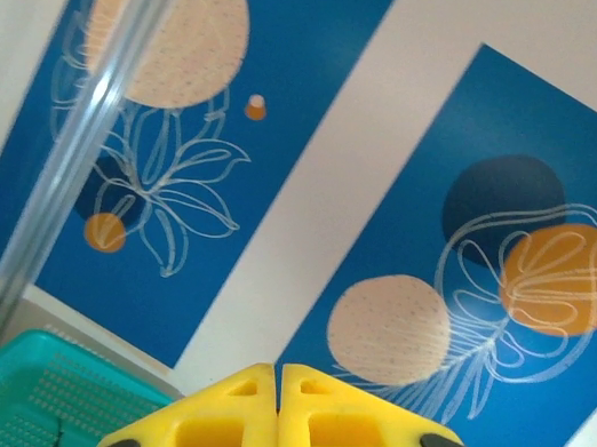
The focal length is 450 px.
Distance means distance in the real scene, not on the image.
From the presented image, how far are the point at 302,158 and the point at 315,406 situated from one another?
1.808ft

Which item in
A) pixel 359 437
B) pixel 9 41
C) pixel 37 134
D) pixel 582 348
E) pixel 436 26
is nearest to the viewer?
pixel 359 437

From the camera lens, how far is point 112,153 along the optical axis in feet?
2.04

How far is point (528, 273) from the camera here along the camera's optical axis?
0.62 m

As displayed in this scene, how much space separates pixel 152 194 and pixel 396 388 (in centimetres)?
44.8

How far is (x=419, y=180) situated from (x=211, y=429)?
574 mm

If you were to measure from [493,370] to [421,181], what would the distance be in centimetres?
29.1

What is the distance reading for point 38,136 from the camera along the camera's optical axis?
535 mm

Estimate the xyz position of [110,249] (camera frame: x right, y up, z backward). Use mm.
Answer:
(-277, -39, -645)

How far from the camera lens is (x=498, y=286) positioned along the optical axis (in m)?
0.63

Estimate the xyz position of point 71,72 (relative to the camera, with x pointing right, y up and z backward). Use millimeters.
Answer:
(-275, 183, -526)

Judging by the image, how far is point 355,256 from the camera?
2.071ft

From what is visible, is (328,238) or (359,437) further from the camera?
(328,238)

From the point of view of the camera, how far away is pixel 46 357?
60.8 cm

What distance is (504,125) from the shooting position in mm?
596

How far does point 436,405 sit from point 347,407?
0.66 m

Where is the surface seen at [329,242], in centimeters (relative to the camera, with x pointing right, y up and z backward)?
(4.3, -2.7, -63.0)

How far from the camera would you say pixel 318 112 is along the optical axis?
60.2 centimetres

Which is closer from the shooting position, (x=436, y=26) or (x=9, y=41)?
(x=9, y=41)

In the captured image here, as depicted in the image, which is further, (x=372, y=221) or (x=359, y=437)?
(x=372, y=221)

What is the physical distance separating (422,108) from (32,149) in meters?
0.50

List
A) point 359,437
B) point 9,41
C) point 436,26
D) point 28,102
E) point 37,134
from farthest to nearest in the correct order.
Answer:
1. point 436,26
2. point 37,134
3. point 28,102
4. point 9,41
5. point 359,437

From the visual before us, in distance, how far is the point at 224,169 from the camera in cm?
61.9
